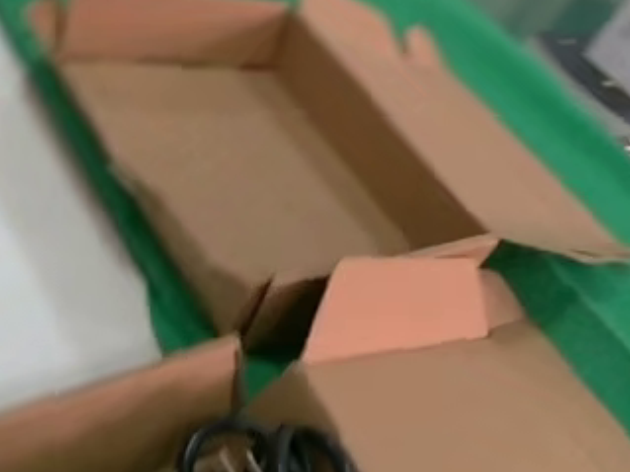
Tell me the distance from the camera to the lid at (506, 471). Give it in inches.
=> Around 15.0 inches
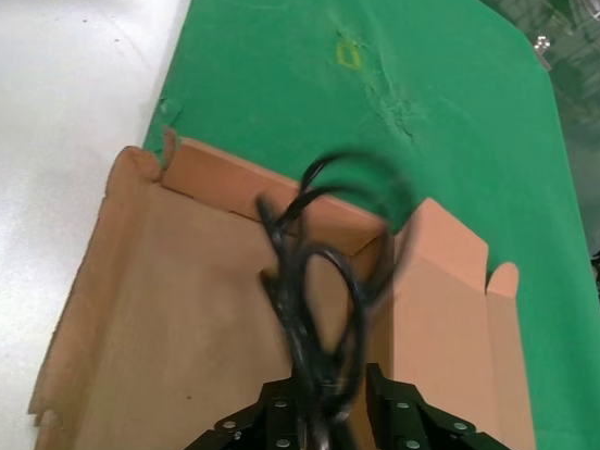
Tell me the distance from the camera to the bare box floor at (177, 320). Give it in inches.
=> Around 11.2 inches
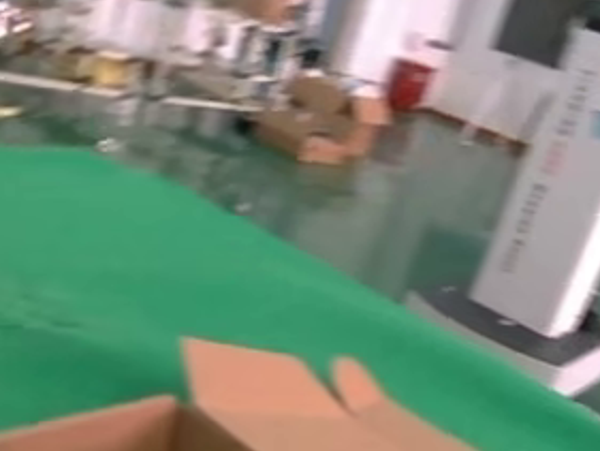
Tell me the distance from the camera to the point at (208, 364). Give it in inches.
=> Around 17.5 inches
